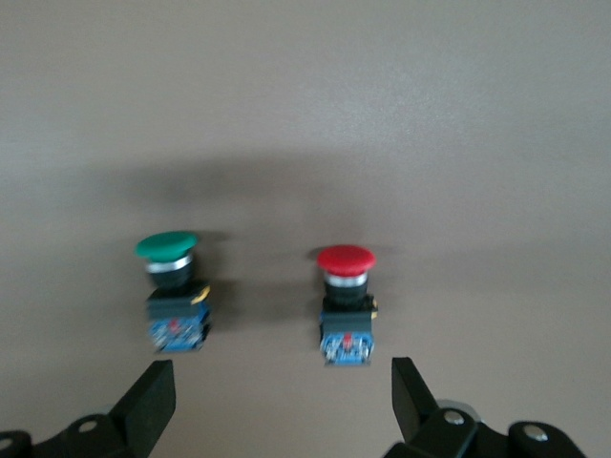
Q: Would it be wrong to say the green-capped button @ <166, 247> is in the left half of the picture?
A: no
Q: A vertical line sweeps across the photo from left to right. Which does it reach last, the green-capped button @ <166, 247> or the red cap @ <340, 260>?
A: the red cap
